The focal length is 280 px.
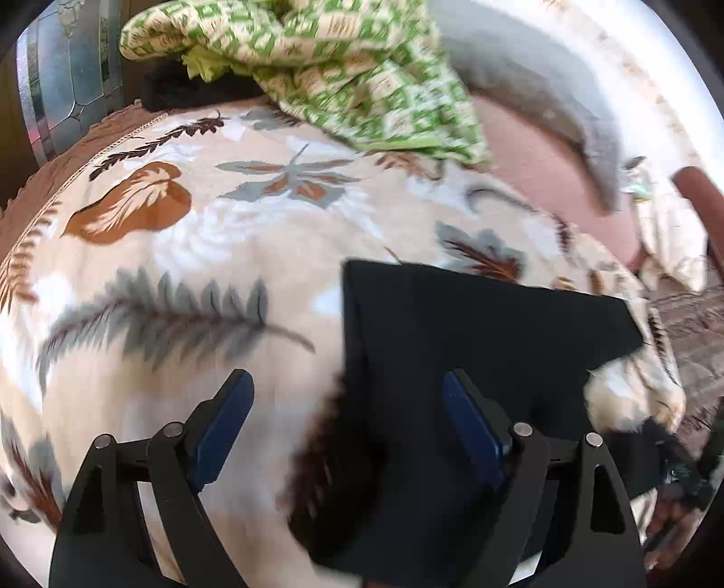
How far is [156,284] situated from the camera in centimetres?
17.2

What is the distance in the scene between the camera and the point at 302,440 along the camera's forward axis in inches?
5.63

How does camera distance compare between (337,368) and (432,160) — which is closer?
(337,368)

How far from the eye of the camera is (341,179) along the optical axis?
0.916 ft

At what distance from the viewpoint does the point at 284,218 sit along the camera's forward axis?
201 millimetres

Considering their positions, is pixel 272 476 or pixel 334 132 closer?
pixel 272 476

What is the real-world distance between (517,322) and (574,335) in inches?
4.07

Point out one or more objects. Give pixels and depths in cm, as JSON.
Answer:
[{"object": "crumpled green checked cloth", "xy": [344, 68], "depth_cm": 29.4}, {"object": "grey pillow", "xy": [543, 104], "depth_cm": 32.6}, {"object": "black pants", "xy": [475, 344], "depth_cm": 21.3}, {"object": "leaf-patterned blanket", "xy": [181, 281], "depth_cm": 18.0}]

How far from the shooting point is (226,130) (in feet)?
1.012

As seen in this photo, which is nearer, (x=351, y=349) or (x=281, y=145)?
(x=351, y=349)

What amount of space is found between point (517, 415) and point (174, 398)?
0.250 metres

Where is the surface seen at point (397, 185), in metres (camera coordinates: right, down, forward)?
(0.061, -0.133, 0.317)

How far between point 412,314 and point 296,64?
35.1cm

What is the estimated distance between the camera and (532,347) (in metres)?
0.226

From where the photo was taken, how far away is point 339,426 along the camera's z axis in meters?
0.155

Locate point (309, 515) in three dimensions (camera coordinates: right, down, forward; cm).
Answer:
(-2.1, 12.4, 12.0)

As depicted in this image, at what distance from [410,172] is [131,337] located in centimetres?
36.0

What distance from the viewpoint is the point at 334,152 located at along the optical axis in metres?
0.322
